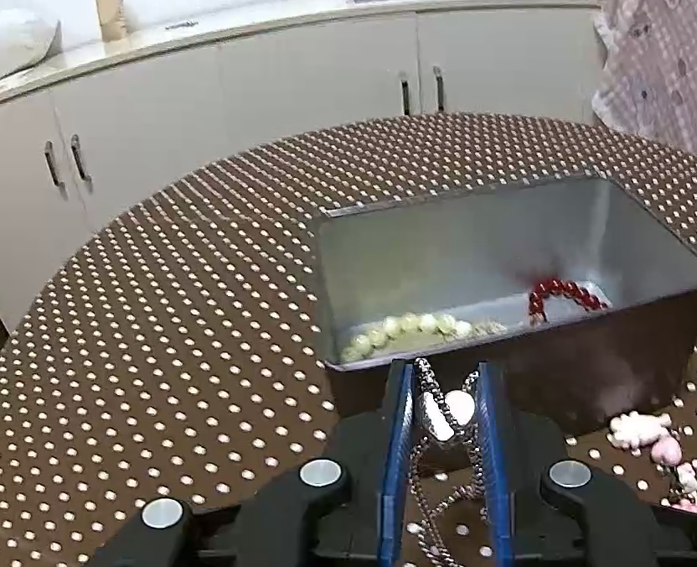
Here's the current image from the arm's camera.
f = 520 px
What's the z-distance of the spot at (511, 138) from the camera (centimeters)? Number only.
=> 42.5
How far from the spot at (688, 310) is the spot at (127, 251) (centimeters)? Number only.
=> 34.7
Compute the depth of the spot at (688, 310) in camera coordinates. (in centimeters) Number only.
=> 15.3
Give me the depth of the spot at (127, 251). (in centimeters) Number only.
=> 35.5
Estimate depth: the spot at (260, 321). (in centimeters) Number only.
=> 27.3
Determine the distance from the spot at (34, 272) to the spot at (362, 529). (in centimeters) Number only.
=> 126.9
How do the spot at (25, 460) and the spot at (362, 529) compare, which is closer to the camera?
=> spot at (362, 529)
